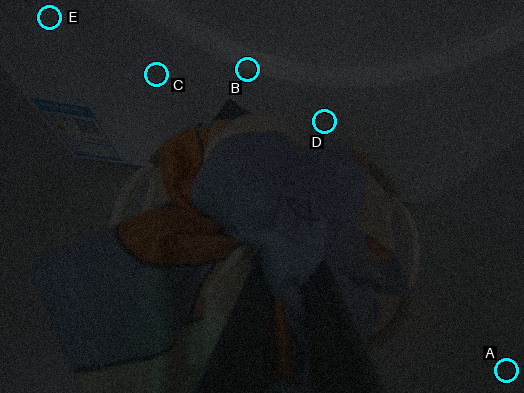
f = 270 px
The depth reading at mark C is 28.7 centimetres.
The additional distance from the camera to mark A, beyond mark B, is 7.4 centimetres.
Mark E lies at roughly 24.1 centimetres from the camera.
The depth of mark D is 32.0 centimetres.
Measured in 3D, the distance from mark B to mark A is 54.4 centimetres.
